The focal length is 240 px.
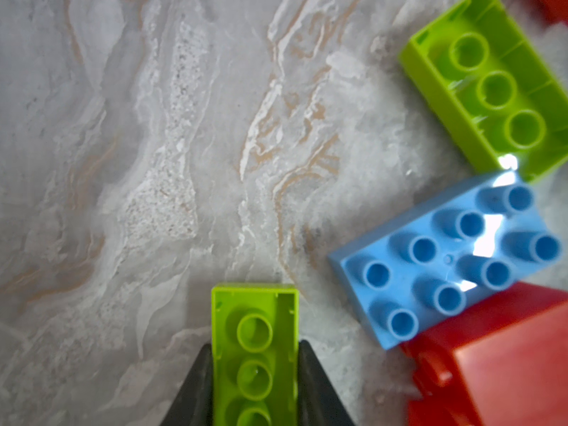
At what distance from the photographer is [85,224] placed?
3.80 inches

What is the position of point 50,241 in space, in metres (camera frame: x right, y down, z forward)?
(-0.106, 0.012, 0.095)

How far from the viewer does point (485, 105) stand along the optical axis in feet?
0.313

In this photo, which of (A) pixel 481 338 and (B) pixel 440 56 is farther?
(B) pixel 440 56

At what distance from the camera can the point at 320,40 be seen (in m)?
0.106

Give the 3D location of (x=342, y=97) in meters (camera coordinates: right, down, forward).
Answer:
(0.024, -0.045, 0.106)

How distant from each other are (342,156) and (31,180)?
140mm

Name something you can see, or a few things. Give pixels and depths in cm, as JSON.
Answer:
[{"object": "bare veined marble tabletop", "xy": [68, 184], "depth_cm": 9.7}]

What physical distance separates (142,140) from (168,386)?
0.332 feet

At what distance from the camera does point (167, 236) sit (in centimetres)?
9.9

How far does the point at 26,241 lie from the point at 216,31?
12.4cm

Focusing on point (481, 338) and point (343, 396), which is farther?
point (343, 396)

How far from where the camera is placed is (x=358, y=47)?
10.7 cm

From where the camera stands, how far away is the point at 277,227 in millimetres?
102

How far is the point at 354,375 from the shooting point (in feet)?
0.331

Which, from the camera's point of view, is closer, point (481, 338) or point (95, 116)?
point (481, 338)

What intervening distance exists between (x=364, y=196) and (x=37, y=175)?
0.146 metres

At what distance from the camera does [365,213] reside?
10.4cm
